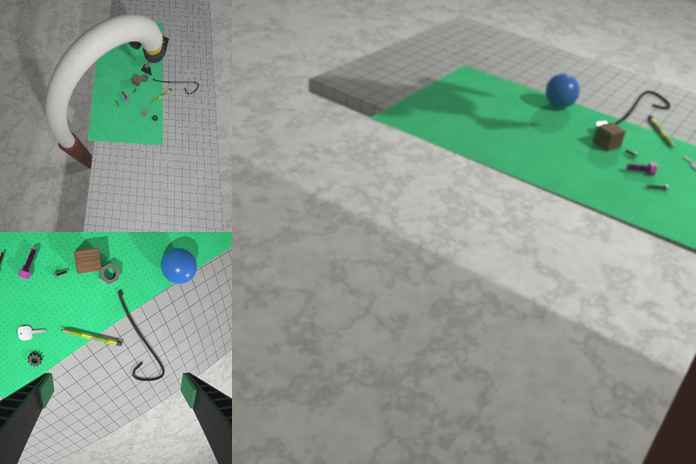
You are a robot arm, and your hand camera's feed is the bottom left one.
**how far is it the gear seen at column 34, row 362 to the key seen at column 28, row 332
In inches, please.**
2.4 inches

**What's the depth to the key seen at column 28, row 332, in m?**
I'd say 0.337 meters.

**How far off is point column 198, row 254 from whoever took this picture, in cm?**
Around 35.7 centimeters.

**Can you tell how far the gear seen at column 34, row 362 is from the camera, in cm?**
Approximately 36.1 centimeters.

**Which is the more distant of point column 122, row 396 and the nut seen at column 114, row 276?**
point column 122, row 396

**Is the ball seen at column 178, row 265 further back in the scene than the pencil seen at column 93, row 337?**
nope

